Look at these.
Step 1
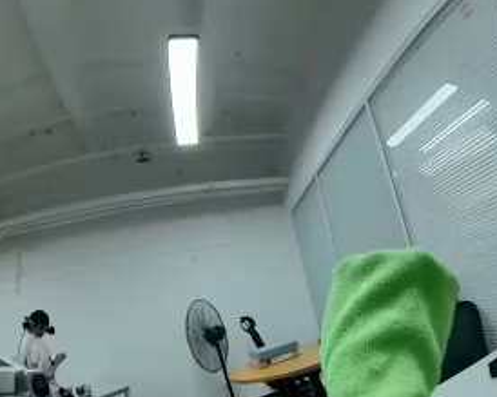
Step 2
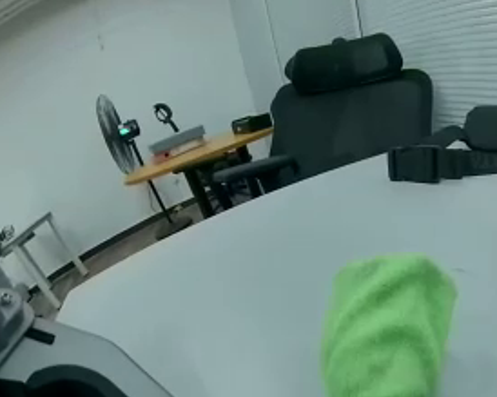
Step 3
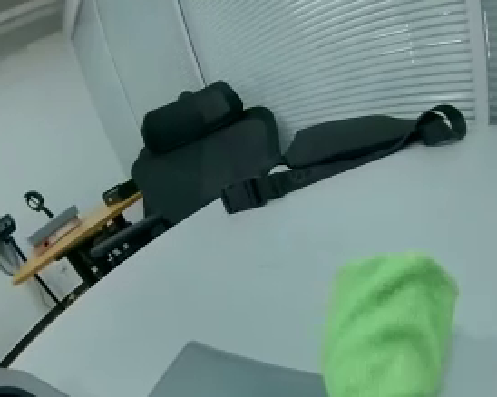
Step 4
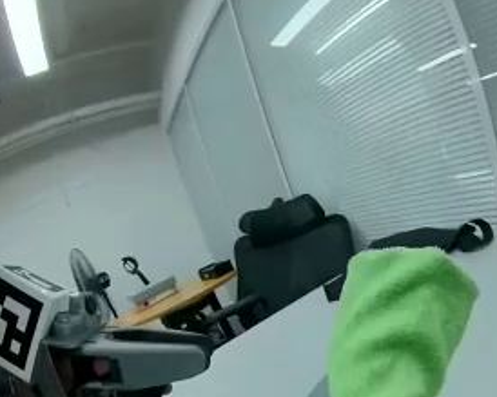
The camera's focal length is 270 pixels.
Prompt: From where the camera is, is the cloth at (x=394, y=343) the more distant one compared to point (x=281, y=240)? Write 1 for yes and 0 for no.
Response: 0

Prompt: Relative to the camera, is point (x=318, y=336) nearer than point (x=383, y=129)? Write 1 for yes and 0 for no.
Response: 1

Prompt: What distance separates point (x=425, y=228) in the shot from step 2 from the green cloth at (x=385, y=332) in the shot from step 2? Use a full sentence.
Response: Measured point to point, point (x=425, y=228) in the shot from step 2 and the green cloth at (x=385, y=332) in the shot from step 2 are 17 centimetres apart.

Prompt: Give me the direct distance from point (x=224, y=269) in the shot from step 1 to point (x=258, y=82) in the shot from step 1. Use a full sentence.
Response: The 3D distance between point (x=224, y=269) in the shot from step 1 and point (x=258, y=82) in the shot from step 1 comes to 221 centimetres.

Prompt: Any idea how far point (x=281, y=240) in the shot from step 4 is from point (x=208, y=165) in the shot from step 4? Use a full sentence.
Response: The real-world distance between point (x=281, y=240) in the shot from step 4 and point (x=208, y=165) in the shot from step 4 is approximately 151 centimetres.

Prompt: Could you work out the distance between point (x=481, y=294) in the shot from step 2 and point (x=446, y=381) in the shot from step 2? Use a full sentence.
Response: The estimated distance from point (x=446, y=381) in the shot from step 2 to point (x=481, y=294) in the shot from step 2 is 7 centimetres.

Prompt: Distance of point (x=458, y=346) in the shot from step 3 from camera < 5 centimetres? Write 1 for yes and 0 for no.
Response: 0

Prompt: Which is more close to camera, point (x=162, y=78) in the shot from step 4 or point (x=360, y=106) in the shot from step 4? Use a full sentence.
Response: Of point (x=162, y=78) in the shot from step 4 and point (x=360, y=106) in the shot from step 4, nearest the camera position is point (x=360, y=106) in the shot from step 4.

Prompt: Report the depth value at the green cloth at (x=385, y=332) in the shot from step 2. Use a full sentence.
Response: Seen from the camera, the green cloth at (x=385, y=332) in the shot from step 2 lies at a depth of 8 centimetres.

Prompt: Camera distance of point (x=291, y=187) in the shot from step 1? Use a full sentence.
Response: The distance from the camera to point (x=291, y=187) in the shot from step 1 comes out to 361 centimetres.

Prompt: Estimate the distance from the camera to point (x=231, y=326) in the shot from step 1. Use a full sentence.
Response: Point (x=231, y=326) in the shot from step 1 appears at a camera distance of 324 centimetres.

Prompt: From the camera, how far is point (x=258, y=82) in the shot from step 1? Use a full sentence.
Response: The picture puts point (x=258, y=82) in the shot from step 1 at a depth of 321 centimetres.

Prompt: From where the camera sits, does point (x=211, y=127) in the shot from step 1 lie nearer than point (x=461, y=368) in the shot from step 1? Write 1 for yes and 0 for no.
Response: 0

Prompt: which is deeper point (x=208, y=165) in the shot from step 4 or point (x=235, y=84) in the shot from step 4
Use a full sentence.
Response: Of point (x=208, y=165) in the shot from step 4 and point (x=235, y=84) in the shot from step 4, the one sitting further away is point (x=208, y=165) in the shot from step 4.

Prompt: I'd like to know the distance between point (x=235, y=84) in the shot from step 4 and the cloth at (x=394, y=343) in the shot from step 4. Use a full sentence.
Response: Going straight from point (x=235, y=84) in the shot from step 4 to the cloth at (x=394, y=343) in the shot from step 4 covers 190 centimetres.

